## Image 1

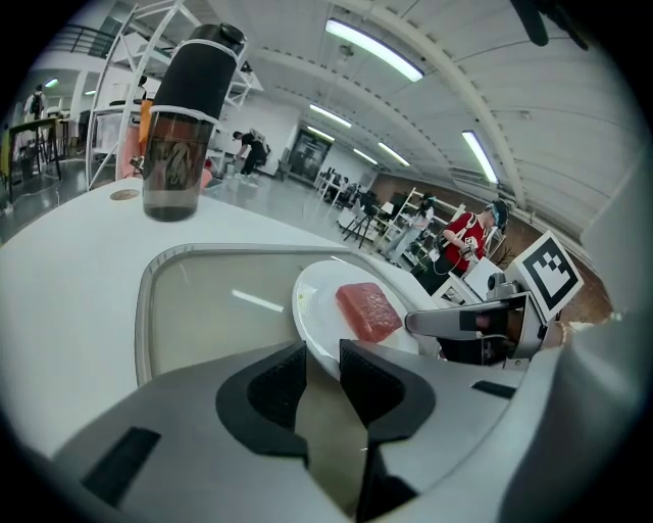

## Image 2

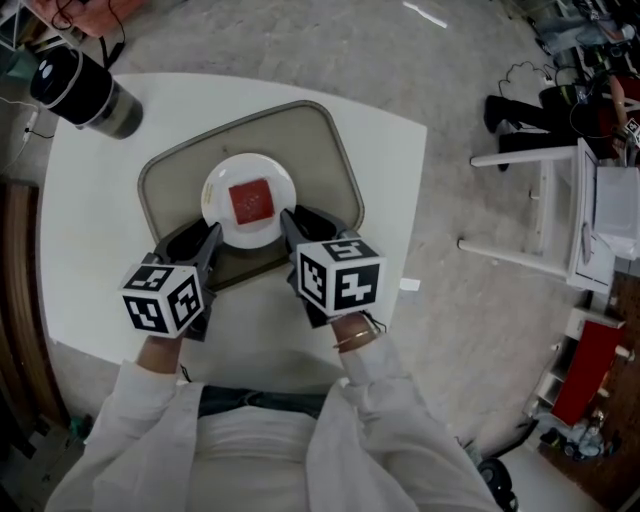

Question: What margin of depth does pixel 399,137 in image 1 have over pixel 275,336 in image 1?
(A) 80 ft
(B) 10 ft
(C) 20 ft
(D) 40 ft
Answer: B

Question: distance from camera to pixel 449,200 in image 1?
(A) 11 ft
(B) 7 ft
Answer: A

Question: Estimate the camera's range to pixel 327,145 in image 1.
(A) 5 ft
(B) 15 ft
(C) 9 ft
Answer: B

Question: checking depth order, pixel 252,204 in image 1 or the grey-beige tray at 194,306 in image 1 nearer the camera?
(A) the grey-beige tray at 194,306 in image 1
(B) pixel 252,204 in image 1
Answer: A

